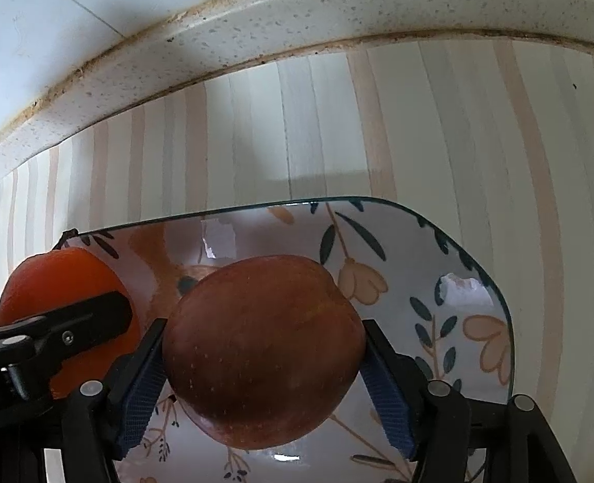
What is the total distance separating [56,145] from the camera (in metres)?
0.204

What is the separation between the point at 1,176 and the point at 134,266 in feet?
0.826

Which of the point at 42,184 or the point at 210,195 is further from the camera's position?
the point at 42,184

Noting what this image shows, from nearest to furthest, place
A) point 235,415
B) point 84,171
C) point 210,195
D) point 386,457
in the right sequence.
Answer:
point 235,415 < point 386,457 < point 210,195 < point 84,171

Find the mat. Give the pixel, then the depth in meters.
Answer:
(523, 139), 0.124 meters

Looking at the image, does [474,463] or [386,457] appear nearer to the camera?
[474,463]

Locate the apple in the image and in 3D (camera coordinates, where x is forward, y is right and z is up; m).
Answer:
(265, 350), at (0.072, -0.007, -0.026)

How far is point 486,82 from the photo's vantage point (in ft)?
0.426

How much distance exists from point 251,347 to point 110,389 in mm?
36

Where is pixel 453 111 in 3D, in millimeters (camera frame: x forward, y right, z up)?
(134, 78, 63)

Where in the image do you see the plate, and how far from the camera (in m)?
(487,304), 0.101 m

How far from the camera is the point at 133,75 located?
0.496ft

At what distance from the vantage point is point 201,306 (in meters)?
0.080

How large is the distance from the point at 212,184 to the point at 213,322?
102 millimetres

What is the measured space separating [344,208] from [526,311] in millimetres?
102

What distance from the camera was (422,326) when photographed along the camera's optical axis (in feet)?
0.399

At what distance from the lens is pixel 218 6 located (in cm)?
12.1

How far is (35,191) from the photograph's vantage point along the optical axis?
207mm

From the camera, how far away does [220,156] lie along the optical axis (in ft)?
0.529

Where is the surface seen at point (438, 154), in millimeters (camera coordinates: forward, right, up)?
(135, 67, 40)
